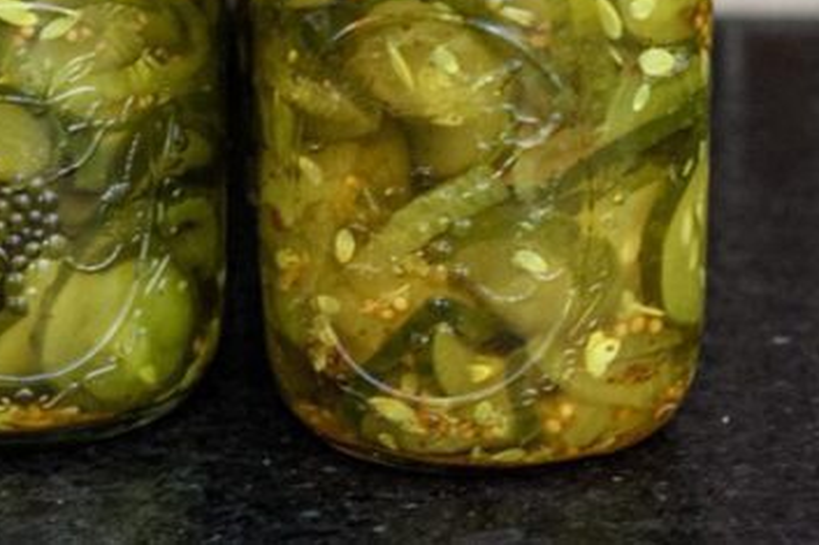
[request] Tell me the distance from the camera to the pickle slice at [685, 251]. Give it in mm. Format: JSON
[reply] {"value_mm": 789}
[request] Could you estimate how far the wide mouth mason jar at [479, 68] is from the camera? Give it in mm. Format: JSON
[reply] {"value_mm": 761}
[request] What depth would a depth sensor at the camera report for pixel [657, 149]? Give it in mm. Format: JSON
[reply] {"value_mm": 778}
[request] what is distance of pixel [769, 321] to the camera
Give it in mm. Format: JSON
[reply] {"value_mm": 875}
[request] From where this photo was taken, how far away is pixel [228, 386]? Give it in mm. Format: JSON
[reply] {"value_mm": 847}
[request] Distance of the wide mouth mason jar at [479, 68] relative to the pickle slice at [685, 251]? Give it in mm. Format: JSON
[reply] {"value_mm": 59}
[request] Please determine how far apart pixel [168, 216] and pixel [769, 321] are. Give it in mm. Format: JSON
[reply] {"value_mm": 141}
